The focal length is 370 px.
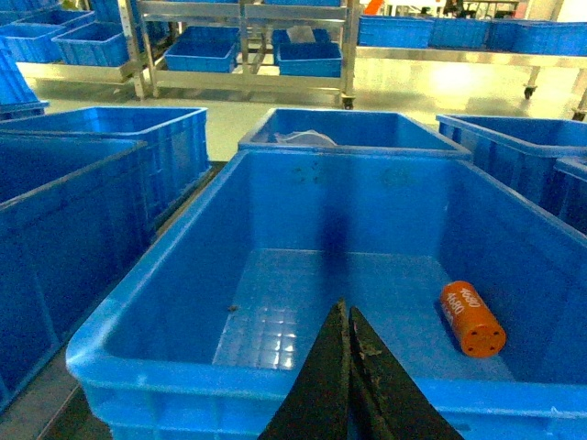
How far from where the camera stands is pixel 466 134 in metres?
0.812

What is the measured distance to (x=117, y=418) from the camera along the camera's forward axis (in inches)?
6.23

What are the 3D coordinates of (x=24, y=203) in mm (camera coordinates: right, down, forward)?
(-245, -22, 327)

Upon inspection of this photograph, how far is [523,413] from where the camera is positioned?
138 mm

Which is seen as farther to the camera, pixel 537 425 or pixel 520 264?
pixel 520 264

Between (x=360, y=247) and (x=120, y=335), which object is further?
(x=360, y=247)

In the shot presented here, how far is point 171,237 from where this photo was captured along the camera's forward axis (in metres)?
0.264

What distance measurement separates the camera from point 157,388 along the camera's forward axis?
0.467ft

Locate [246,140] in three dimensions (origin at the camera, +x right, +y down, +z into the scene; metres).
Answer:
(-0.082, -0.134, 0.567)

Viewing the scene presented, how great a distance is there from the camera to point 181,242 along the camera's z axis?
26.4 centimetres

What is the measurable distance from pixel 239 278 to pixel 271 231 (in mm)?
103

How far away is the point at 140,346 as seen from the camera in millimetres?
204

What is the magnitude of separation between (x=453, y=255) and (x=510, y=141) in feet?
0.830

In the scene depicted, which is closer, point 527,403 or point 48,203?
point 527,403

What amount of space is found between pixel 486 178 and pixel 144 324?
0.416 metres

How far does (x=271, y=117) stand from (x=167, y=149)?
0.258 m

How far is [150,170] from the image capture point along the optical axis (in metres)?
0.653
